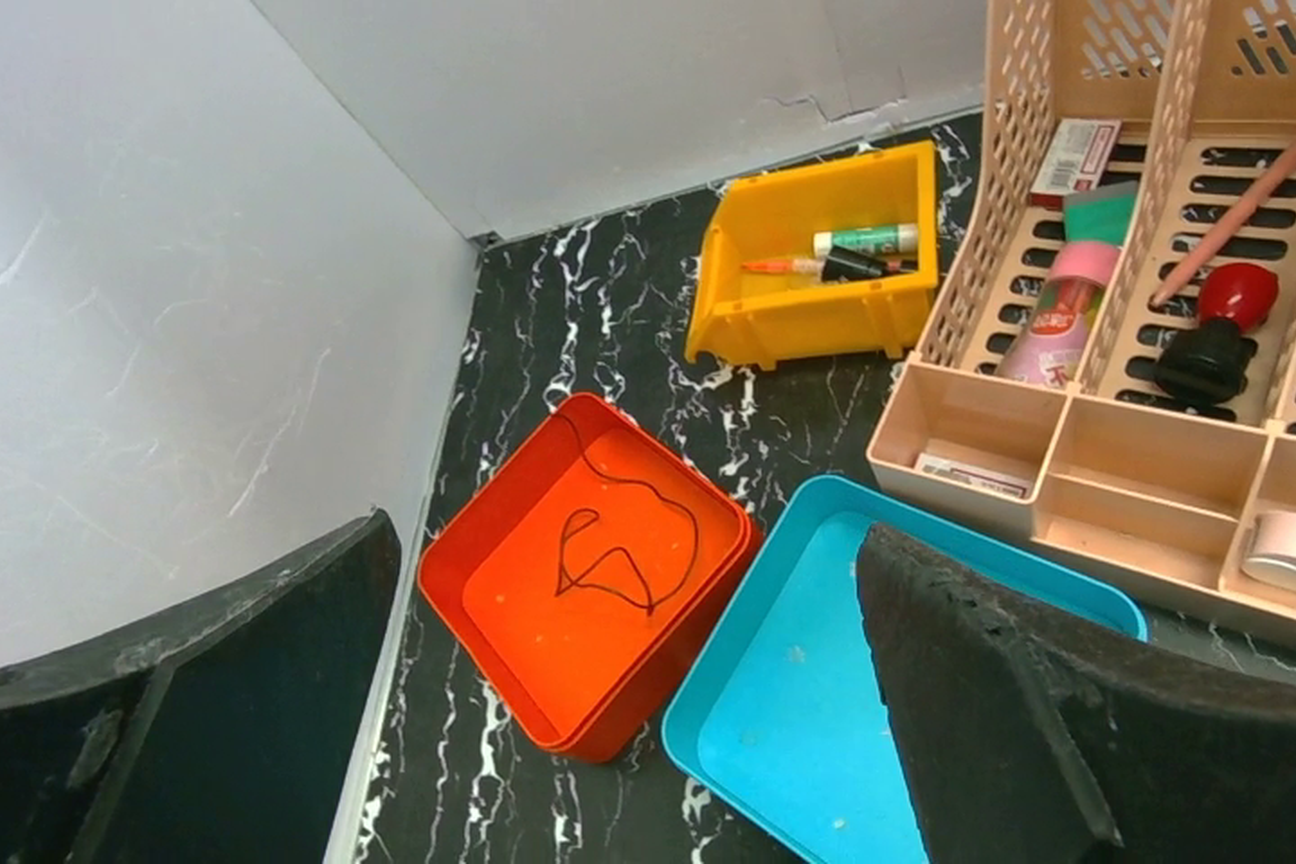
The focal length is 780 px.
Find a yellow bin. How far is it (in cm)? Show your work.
Location: (767, 319)
Edge pixels: (802, 167), (818, 355)
Apparent size = sqrt((818 - 802)^2 + (355 - 167)^2) = 189 px
Real size ≈ 13.2 cm
Distance = focal length * real size / apparent size = 780 * 13.2 / 189 = 54.5 cm
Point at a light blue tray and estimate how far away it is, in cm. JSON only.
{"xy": [778, 733], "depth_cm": 44.6}
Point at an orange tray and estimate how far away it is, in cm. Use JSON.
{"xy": [587, 562], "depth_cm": 55.4}
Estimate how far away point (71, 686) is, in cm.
7.0
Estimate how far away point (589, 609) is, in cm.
53.4
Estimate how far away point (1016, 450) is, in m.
0.450
